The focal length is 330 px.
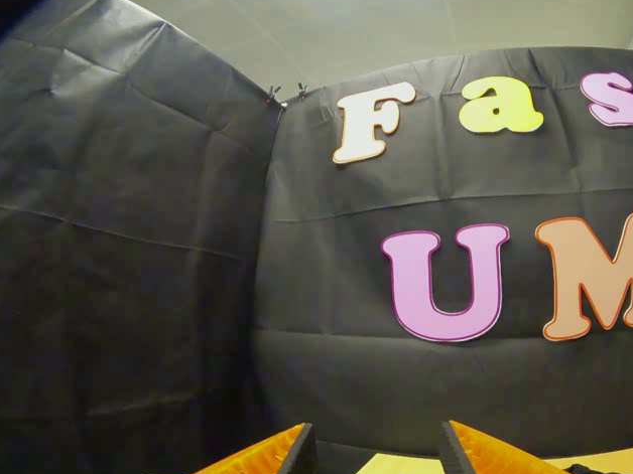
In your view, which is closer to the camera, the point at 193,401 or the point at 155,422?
the point at 155,422

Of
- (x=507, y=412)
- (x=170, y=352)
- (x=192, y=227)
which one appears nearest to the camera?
(x=507, y=412)

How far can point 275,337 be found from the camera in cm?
91.1

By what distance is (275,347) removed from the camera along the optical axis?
2.954 feet

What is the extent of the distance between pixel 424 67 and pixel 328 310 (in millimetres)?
967

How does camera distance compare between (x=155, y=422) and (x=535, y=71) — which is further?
(x=535, y=71)

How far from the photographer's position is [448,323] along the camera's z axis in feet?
2.10

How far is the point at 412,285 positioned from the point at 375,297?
104mm

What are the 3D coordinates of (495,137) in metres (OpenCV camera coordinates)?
(0.449, -0.315, 0.708)

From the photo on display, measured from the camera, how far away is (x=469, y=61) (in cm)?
83.2

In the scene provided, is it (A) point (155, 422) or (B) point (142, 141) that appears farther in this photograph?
(B) point (142, 141)

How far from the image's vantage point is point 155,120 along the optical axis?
69.8 cm

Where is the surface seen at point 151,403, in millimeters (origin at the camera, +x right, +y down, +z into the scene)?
(-380, 377, 533)

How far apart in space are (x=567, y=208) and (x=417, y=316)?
1.505 feet

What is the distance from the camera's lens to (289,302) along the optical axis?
925mm

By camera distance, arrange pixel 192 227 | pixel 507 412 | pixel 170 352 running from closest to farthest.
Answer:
pixel 507 412 < pixel 170 352 < pixel 192 227

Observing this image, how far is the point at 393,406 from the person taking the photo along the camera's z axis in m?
0.65

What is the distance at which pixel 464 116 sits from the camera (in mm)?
783

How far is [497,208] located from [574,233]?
0.19 metres

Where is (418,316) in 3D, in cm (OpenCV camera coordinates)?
(23.4, 20.9, 68.9)

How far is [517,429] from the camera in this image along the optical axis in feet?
1.52

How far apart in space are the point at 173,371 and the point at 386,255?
61.6cm

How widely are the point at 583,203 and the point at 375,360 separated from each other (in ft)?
2.16
